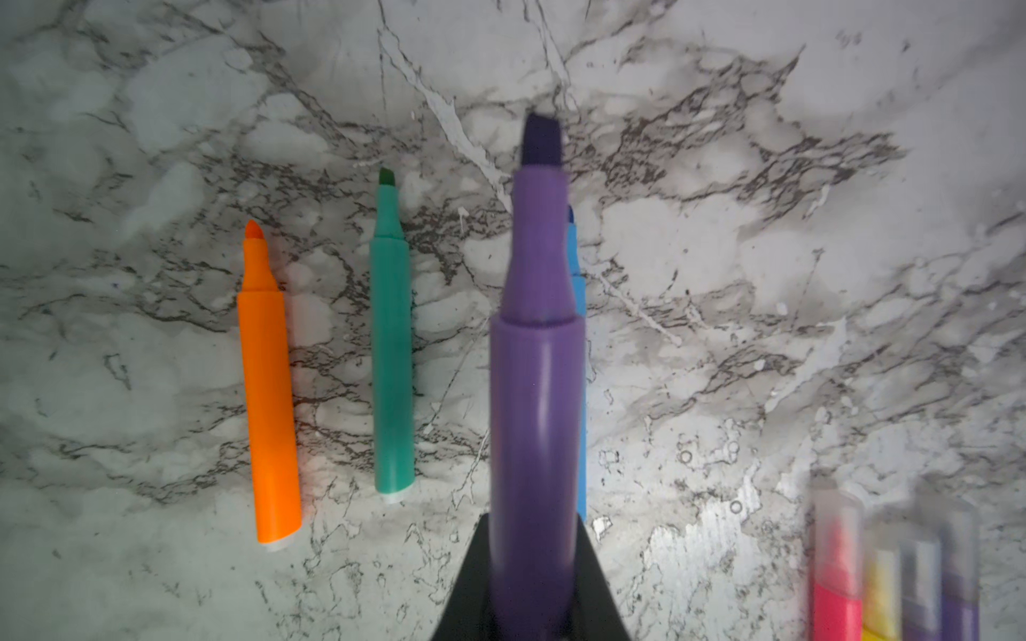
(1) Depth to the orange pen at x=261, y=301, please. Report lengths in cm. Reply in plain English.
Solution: Relative to the camera, the orange pen at x=261, y=301 sits at a depth of 13.9 cm.
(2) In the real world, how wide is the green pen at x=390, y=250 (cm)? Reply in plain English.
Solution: The real width of the green pen at x=390, y=250 is roughly 1.5 cm.
